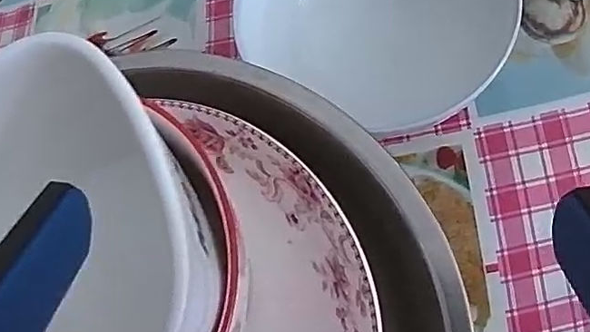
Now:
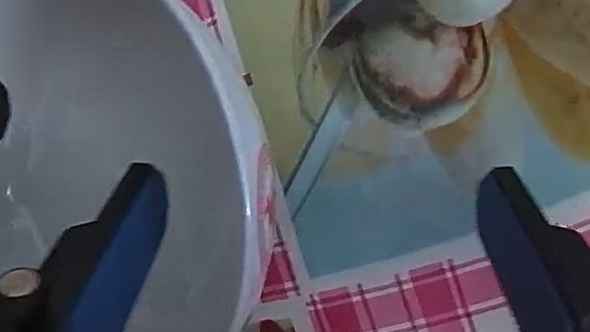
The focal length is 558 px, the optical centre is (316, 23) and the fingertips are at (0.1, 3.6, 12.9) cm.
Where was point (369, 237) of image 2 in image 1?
[518, 95]
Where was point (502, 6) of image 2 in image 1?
out of view
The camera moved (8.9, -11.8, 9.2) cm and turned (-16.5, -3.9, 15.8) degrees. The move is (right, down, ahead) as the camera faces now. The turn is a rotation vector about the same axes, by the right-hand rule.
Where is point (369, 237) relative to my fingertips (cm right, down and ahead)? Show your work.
Same point in image 1: (518, 95)
Lens distortion: large, but it has little effect on this depth
Corrected for the turn = (518, 95) rotated by (16.5, 3.9, -15.8) degrees = (556, -132)
Disparity in y = -132 − 237 = -369 px
Pixels from centre = -132 − 23 = -155 px
Depth = (focal length × move down − pixels from centre × move ahead) / disparity = (558 × (-11.8) − (-155) × 9.2) / (-369) = (-6584.4 − (-1426)) / (-369) = -5158.4 / (-369) = 14.0 cm
Right of the camera ≈ 1.4 cm
Down from the camera ≈ 5.7 cm
From the fingertips = (right, down, depth) − fingertips = (1.4, 5.7, 14.0) − (0.1, 3.6, 12.9) = (1.3, 2.1, 1.1) cm
Would closing now pinch that exact spot? no
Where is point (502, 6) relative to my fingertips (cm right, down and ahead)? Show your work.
Same point in image 1: out of view, so can't triangulate
Depth by eye ≈ 13.1 cm
Right of the camera = (x − centre x) × depth / focal length = (502 − 316) × 13.1 / 558 = 4.4 cm
Down from the camera = (y − centre y) × depth / focal length = (6 − 23) × 13.1 / 558 = -0.4 cm
From the fingertips = (right, down, depth) − fingertips = (4.4, -0.4, 13.1) − (0.1, 3.6, 12.9) = (4.3, -4.0, 0.2) cm
Would closing now pinch that exact spot? no
